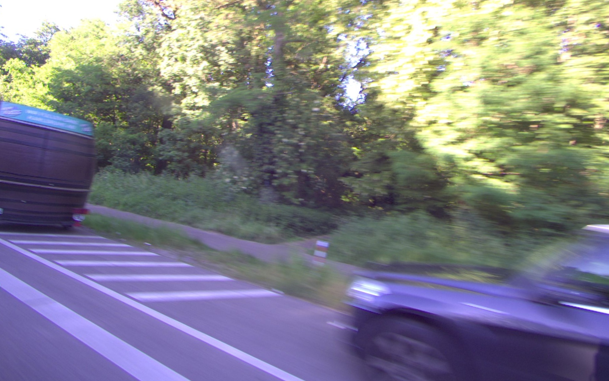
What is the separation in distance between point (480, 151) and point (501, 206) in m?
3.03

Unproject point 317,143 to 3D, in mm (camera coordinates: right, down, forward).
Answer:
(538, -1873, 13731)

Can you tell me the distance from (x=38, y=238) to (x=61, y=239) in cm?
42

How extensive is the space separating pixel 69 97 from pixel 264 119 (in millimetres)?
17722

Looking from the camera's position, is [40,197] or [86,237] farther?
[86,237]

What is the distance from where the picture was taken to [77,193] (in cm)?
779

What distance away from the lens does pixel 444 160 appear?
858 centimetres

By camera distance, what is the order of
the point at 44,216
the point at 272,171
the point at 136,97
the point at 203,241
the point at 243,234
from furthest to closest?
the point at 136,97 → the point at 272,171 → the point at 243,234 → the point at 203,241 → the point at 44,216

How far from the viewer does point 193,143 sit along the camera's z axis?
772 inches

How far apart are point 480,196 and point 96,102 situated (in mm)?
24562

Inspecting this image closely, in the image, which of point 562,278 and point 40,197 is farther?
point 40,197

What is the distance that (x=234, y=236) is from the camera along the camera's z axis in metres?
10.9

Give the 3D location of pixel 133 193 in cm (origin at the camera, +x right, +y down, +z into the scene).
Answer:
(-757, 13, 1452)

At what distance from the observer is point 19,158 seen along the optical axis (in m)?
6.85

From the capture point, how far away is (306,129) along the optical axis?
1345 cm

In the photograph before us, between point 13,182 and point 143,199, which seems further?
point 143,199

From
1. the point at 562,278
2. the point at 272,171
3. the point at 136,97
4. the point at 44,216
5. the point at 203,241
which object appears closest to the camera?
the point at 562,278

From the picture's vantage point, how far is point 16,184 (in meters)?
6.76

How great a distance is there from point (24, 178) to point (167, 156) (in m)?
13.0

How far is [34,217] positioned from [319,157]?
30.8ft

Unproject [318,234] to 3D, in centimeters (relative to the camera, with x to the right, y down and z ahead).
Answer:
(56, 173, 1334)

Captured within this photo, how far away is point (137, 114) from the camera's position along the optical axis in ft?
70.4

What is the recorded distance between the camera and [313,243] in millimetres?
11536
